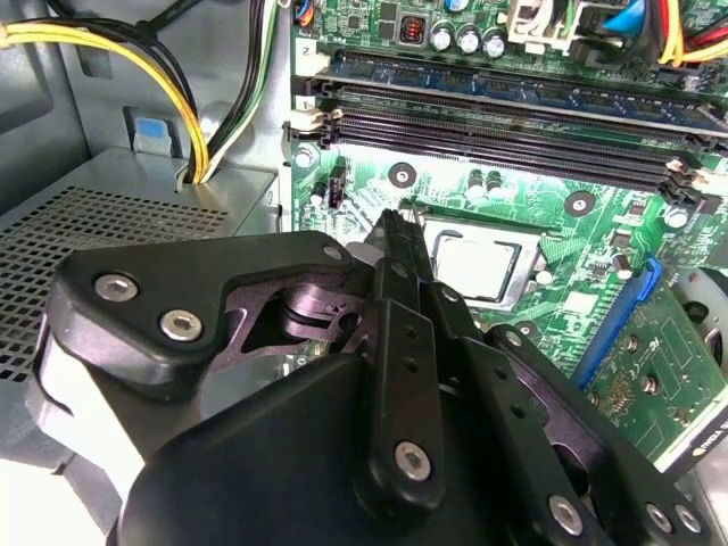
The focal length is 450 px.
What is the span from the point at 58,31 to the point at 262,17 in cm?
6.8

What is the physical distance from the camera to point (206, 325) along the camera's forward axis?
7.3 centimetres

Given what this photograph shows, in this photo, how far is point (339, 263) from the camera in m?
0.111

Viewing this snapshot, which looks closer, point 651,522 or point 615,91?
point 651,522

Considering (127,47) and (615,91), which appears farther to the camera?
(615,91)

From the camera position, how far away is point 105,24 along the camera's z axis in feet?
0.420

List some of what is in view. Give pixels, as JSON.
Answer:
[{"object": "yellow cables", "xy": [185, 112]}]

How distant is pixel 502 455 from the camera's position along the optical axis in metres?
0.075

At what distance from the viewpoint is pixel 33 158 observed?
0.197 metres

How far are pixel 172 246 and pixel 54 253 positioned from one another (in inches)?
3.84

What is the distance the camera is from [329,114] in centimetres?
17.5

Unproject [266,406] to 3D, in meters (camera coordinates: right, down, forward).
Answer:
(-0.015, 0.021, 0.070)

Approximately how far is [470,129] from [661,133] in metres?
0.068

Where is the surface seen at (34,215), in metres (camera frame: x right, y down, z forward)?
(-0.126, -0.021, 0.171)

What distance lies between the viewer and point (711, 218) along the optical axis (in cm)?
18.2

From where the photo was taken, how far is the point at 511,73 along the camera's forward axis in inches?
6.20

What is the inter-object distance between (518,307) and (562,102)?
113 mm

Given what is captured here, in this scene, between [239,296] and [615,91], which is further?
[615,91]
